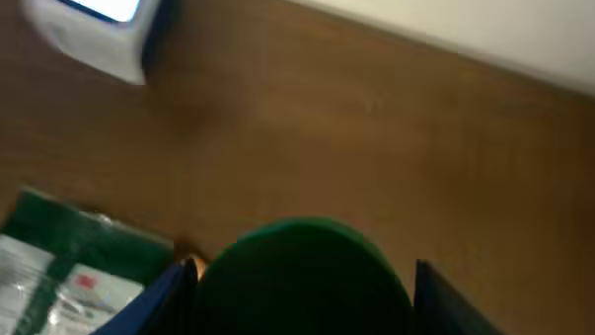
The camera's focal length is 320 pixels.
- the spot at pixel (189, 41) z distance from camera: 0.344m
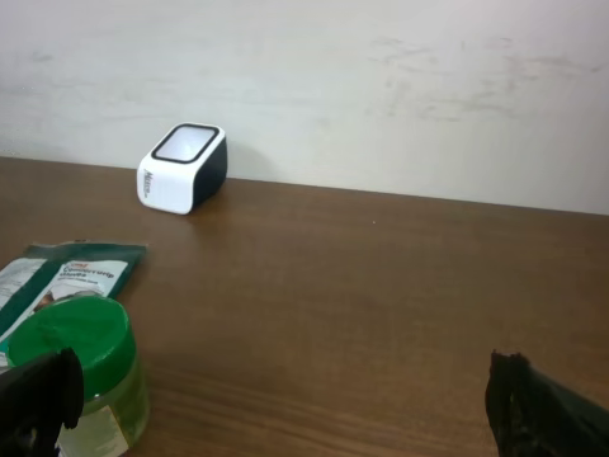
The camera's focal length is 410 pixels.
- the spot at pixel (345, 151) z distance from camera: 0.606m
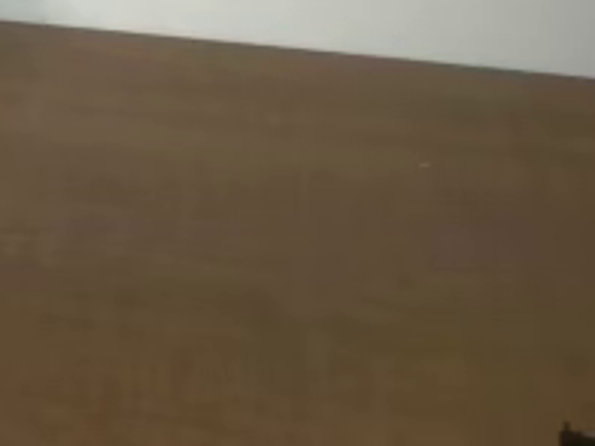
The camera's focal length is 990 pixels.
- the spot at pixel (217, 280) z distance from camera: 0.418m
